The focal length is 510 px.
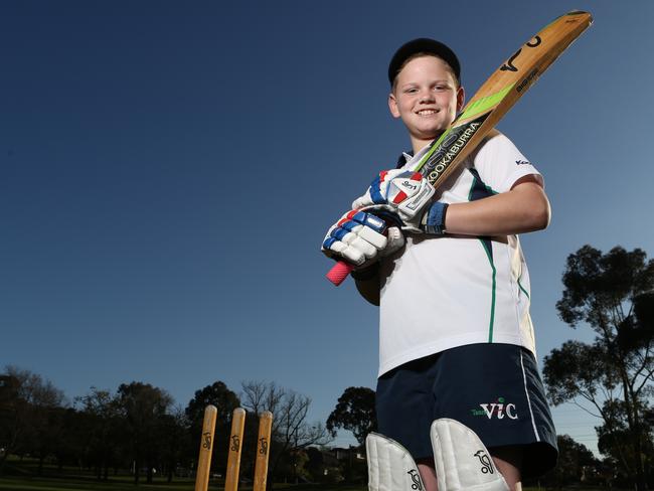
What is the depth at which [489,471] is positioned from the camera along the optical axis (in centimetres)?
148

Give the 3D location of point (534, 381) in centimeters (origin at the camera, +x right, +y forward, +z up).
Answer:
(67, 165, -44)

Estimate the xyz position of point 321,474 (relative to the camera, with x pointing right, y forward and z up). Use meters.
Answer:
(-0.67, 61.44, -27.52)

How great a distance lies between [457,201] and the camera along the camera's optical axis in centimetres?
203

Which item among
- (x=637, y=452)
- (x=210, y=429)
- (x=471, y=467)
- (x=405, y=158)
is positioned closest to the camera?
(x=471, y=467)

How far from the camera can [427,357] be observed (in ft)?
5.89

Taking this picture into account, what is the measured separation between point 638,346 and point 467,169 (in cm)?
2648

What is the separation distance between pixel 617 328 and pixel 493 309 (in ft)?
90.6

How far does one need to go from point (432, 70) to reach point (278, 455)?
4169 centimetres

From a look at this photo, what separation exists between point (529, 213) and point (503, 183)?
0.17 metres

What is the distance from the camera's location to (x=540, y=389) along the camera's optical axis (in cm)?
166

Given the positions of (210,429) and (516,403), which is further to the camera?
(210,429)

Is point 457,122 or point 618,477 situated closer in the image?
point 457,122

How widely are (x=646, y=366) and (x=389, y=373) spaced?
87.9 feet

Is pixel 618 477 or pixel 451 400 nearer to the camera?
pixel 451 400

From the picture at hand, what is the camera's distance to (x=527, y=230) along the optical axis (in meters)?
1.82

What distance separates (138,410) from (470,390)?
57336 millimetres

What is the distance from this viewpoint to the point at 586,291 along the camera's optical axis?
26.7 meters

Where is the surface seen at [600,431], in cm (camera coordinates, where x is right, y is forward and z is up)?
(1409, 2636, -958)

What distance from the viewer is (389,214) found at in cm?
201

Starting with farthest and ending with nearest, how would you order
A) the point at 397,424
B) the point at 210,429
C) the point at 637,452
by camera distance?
the point at 637,452
the point at 210,429
the point at 397,424

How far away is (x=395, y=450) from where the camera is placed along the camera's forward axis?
1.69 meters

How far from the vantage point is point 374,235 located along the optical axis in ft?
6.38
